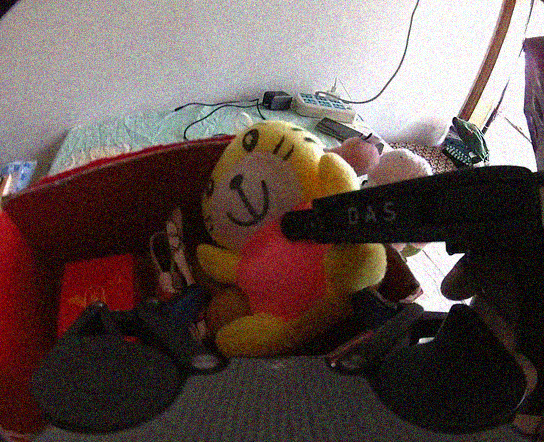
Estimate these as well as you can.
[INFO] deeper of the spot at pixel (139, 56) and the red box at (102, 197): the spot at pixel (139, 56)
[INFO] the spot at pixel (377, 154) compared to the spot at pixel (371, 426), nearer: the spot at pixel (371, 426)
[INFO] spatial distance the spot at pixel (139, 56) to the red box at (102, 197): 42.1 centimetres
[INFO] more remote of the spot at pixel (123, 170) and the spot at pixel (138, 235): the spot at pixel (138, 235)
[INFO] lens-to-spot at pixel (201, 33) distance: 41.2 centimetres
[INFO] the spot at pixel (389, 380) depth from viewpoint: 5.0 centimetres
